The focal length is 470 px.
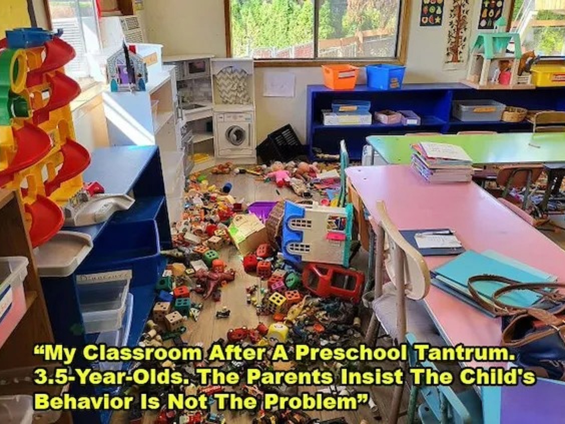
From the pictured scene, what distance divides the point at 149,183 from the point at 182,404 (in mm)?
1220

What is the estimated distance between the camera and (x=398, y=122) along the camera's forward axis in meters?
4.46

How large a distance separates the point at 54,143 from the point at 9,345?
2.23ft

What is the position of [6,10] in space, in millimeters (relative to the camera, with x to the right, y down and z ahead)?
(-1064, -775, 1835)

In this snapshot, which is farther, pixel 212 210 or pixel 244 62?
pixel 244 62

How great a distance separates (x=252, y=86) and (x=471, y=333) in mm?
3581

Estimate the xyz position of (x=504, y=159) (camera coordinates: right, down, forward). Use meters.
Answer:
(1.27, -0.30, 2.72)

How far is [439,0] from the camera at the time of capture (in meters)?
4.41

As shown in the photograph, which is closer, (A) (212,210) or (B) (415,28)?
(A) (212,210)

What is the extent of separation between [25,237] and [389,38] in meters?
4.18

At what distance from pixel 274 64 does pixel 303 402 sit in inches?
133

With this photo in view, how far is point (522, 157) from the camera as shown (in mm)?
2779

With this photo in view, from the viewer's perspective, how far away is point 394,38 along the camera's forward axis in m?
4.62

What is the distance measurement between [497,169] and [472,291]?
81.5 inches

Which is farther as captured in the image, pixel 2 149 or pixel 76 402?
pixel 76 402

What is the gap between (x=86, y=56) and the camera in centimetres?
298

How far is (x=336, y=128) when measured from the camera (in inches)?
180

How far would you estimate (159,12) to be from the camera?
4231 mm

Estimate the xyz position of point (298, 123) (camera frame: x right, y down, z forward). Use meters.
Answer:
(0.16, -0.89, 4.76)

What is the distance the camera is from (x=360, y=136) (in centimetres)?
483

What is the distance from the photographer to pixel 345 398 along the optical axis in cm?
192

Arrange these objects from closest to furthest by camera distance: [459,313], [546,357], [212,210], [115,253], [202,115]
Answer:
[546,357]
[459,313]
[115,253]
[212,210]
[202,115]

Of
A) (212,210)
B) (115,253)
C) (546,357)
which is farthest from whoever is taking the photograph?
(212,210)
